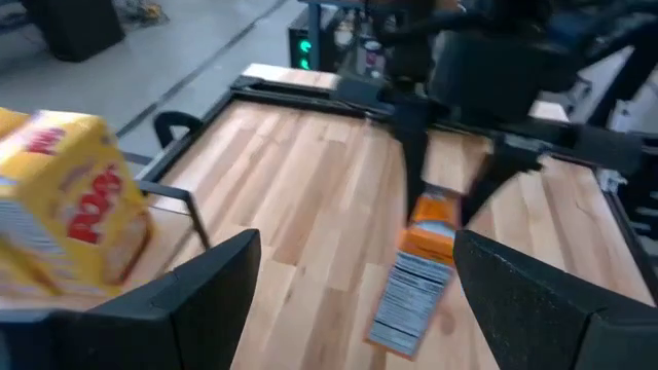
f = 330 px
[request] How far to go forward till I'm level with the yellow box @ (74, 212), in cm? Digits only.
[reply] 9.2
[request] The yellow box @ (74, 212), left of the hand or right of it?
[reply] left
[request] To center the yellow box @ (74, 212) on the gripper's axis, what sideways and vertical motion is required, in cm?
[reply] 17.2 left / 3.0 down
